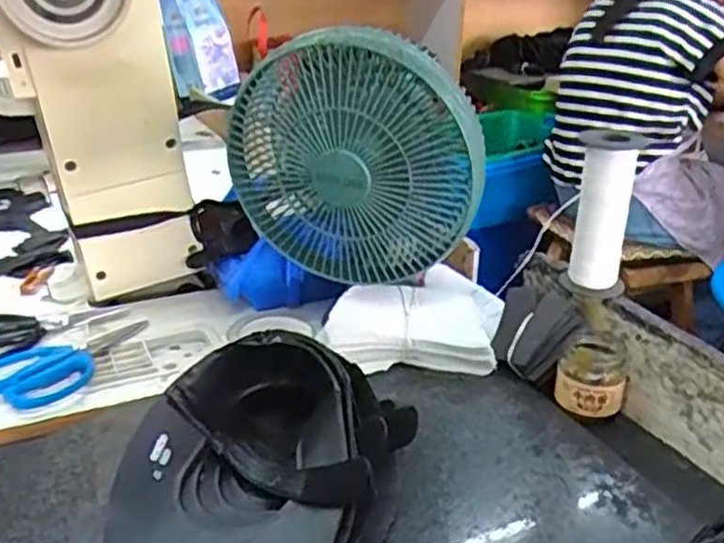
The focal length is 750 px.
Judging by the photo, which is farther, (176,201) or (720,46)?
(720,46)

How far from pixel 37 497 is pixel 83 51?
1.368 feet

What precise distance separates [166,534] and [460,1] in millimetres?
2139

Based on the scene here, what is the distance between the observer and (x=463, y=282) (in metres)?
0.820

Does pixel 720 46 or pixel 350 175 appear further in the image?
pixel 720 46

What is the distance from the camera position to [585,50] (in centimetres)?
180.0

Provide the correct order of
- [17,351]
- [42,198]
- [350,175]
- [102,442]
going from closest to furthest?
1. [102,442]
2. [350,175]
3. [17,351]
4. [42,198]

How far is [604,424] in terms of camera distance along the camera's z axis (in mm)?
692

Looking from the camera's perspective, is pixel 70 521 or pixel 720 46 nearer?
pixel 70 521

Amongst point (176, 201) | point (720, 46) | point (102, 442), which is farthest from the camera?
point (720, 46)

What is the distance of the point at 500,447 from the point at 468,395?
0.306ft

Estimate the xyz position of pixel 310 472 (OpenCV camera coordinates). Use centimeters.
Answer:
(-3.5, 13.8, 51.6)

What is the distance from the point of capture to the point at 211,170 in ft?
4.489

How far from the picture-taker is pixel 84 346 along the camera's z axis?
2.565 feet

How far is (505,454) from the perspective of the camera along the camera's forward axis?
0.614 metres

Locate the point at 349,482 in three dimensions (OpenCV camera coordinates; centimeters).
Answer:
(-0.8, 13.8, 49.0)

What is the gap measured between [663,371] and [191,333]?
0.481 m

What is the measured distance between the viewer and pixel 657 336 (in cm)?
65.7

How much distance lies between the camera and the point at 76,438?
0.626 meters

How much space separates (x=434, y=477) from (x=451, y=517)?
0.138ft

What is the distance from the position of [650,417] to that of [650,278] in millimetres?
1119

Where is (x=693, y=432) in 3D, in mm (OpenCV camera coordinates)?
(282, 137, 633)

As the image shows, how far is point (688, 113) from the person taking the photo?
1.656 m
